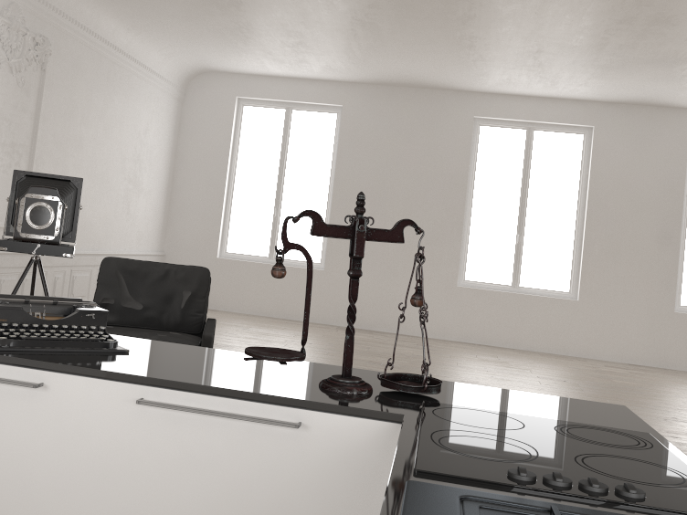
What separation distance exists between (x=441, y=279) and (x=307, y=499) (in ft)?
35.4

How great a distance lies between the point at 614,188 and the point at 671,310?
1946mm

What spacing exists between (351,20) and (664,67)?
3871 millimetres

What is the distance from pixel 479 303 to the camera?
12.4 meters

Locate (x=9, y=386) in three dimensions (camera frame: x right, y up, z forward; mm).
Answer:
(-780, -301, 1887)

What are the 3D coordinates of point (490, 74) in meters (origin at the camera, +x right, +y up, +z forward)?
(2.03, 2.53, 11.09)

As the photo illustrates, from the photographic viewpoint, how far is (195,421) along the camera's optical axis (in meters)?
1.83

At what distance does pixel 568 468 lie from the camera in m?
1.45

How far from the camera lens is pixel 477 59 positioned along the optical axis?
10346mm

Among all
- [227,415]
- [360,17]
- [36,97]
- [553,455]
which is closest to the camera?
[553,455]

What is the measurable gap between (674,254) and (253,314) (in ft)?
20.9

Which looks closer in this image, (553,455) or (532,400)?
(553,455)

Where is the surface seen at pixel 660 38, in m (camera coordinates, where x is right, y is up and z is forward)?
(3.39, 2.35, 8.64)

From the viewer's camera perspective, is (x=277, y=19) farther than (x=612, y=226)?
No

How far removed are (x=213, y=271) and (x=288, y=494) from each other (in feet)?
37.0

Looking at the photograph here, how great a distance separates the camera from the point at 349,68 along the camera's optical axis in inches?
456

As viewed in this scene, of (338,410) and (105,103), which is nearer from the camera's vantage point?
(338,410)

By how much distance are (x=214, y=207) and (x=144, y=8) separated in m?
4.09

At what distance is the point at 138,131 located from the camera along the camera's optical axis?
11295mm

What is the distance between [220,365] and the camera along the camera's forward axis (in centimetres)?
212

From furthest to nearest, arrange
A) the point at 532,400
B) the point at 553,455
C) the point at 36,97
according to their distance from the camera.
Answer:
the point at 36,97 → the point at 532,400 → the point at 553,455

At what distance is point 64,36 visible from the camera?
347 inches

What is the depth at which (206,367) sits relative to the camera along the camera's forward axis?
6.78 feet
